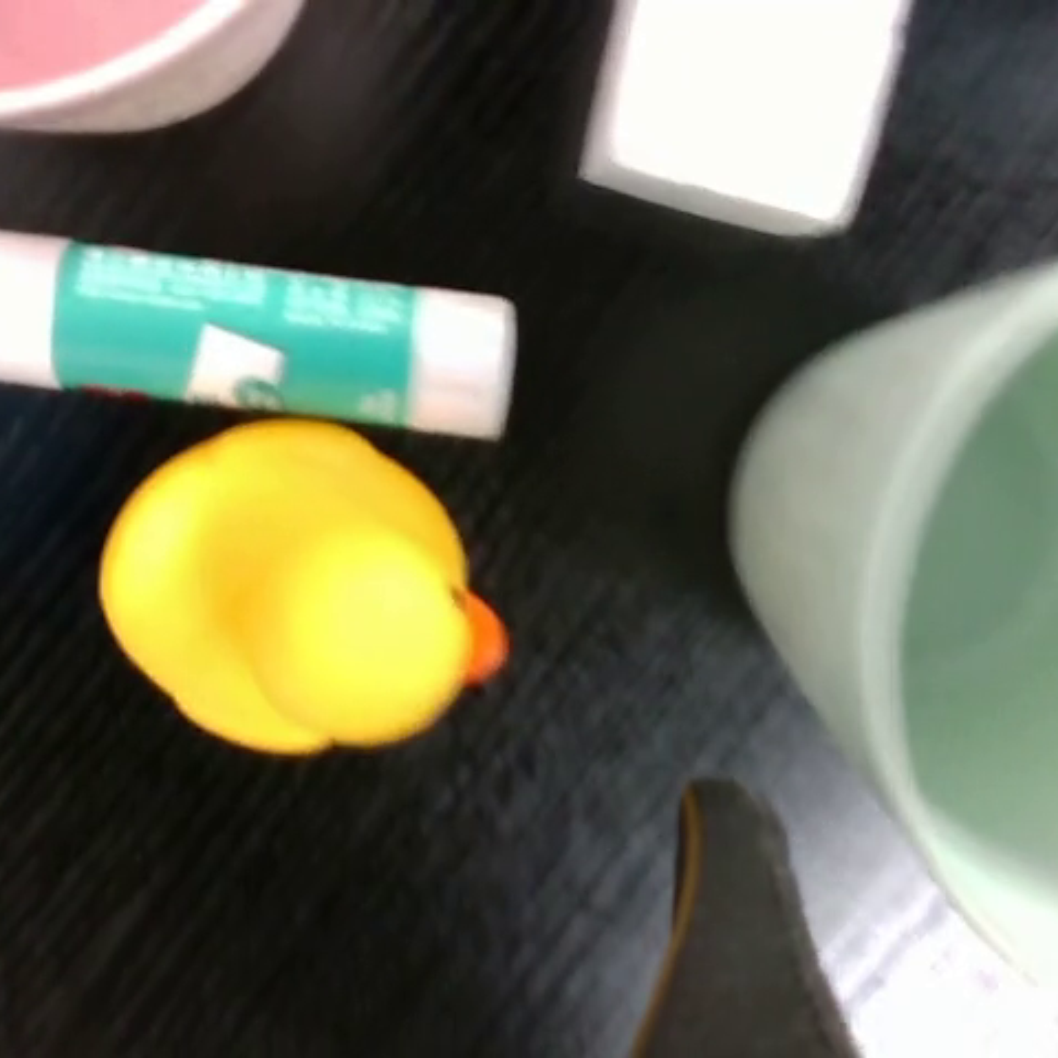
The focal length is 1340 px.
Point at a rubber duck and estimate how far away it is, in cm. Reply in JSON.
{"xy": [281, 585], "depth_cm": 16.9}
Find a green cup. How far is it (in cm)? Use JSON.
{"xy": [973, 497], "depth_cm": 21.0}
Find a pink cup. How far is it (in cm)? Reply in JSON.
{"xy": [12, 65], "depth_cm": 19.2}
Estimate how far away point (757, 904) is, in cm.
9.1
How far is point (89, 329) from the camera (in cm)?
17.9
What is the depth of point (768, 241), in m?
0.206
